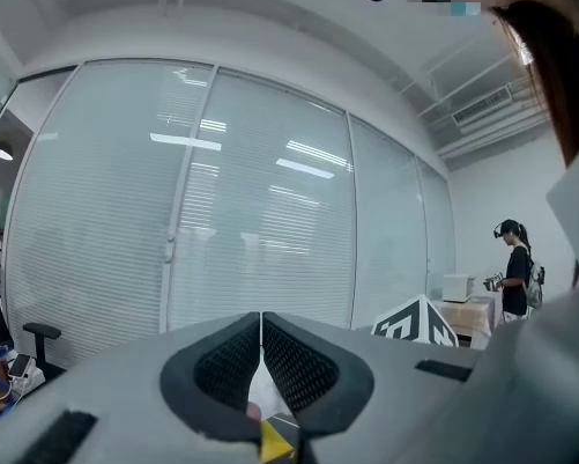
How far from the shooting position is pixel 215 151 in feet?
2.648

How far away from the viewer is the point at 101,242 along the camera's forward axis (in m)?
0.516

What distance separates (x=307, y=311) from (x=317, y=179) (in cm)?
77.8

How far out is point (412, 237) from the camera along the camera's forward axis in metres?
1.462

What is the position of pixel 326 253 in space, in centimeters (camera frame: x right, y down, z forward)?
(21.9, 12.9, 103.0)

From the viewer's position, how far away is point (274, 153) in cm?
95.7

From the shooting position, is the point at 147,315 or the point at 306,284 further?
the point at 306,284

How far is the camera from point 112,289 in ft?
1.718

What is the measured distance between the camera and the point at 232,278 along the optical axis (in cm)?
78.4

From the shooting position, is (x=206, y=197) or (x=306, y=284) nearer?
(x=206, y=197)

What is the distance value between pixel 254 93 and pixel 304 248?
1.055 m

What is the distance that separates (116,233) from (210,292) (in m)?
0.529

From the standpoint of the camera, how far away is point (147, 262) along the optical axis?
615mm

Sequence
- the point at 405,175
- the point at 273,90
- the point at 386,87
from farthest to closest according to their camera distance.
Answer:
1. the point at 386,87
2. the point at 405,175
3. the point at 273,90

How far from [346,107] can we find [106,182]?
69.24 inches

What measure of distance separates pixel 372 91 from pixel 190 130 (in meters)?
1.968

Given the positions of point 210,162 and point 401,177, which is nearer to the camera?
point 210,162

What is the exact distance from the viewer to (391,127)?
157.5 cm

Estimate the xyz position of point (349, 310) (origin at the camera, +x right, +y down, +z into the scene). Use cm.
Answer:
(39.6, 50.3, 107.1)

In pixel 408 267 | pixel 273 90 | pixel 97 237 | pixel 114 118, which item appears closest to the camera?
pixel 97 237

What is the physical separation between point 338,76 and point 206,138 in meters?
1.480

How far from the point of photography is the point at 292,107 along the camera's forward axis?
1070mm

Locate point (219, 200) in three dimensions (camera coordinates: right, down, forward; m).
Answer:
(-0.341, -0.154, 0.793)
